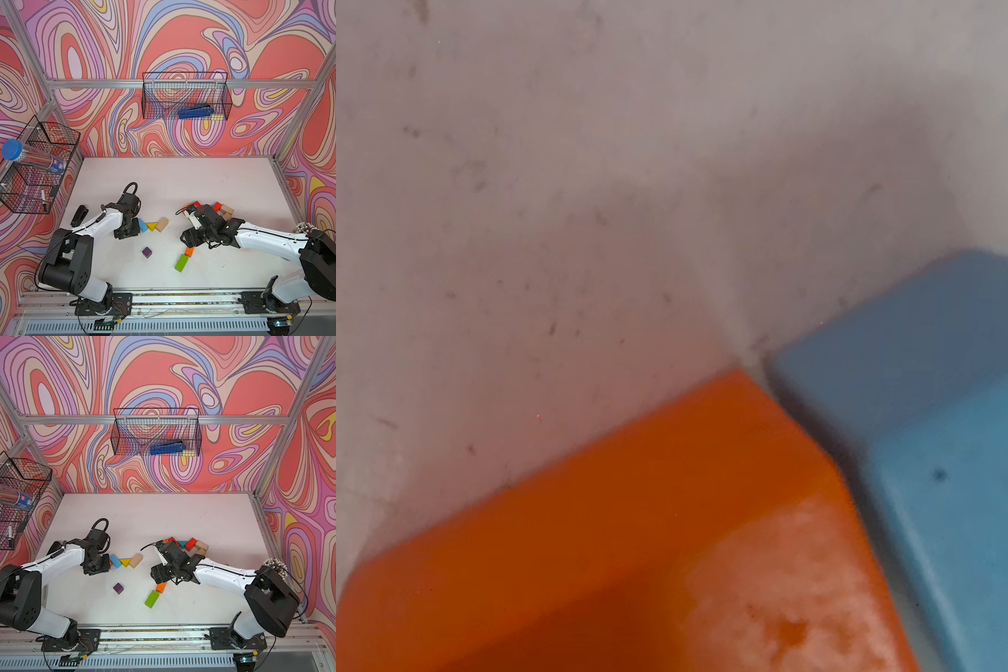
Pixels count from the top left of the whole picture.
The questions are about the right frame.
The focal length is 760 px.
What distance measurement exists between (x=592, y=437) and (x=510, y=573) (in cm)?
2.4

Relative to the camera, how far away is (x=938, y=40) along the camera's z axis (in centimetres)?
9.5

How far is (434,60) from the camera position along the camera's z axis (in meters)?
0.084

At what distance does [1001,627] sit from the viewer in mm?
83

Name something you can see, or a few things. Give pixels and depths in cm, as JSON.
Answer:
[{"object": "orange block", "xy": [592, 612], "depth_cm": 7.3}]

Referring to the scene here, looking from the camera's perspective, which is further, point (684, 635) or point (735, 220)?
point (735, 220)

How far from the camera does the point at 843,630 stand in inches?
3.04

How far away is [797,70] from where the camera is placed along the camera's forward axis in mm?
93

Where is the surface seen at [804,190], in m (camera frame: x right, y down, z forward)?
(0.014, -0.016, 0.096)

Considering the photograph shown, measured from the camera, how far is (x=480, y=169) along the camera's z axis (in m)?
0.088

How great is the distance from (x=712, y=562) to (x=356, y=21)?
2.62 inches

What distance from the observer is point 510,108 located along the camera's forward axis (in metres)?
0.087

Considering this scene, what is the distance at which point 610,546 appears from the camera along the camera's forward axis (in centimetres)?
7.7

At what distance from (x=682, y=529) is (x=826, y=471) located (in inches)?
0.56

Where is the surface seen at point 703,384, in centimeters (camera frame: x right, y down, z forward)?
(0.3, 0.6, 9.9)

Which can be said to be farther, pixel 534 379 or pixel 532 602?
pixel 534 379
